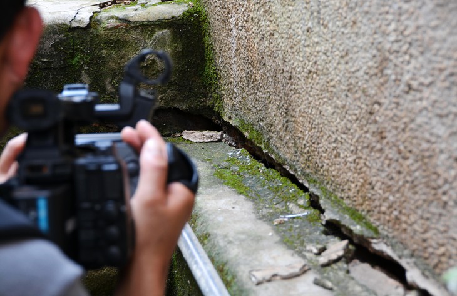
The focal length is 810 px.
(1) How far away from the viewer does the broken concrete chunk located at x=278, y=273 sit (centimeters)? Return JSON.
Solution: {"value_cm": 206}
